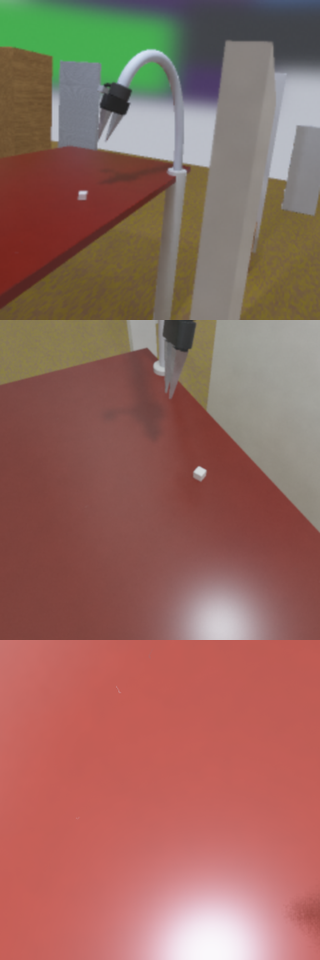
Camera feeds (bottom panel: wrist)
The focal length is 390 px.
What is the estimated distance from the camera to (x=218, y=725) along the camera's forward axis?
1.212ft

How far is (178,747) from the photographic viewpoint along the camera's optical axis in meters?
0.379

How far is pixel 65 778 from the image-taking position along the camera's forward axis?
41.6 centimetres

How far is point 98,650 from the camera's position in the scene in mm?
437

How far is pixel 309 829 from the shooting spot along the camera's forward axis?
31.7cm

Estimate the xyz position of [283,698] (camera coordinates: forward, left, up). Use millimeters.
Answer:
(352, -114, 93)

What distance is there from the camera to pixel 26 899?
15.74 inches

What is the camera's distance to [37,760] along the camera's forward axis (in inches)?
17.04

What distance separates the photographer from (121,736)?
404 mm

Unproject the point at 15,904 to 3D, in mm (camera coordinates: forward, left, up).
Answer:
(403, 139, -103)

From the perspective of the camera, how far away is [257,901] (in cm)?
32.0
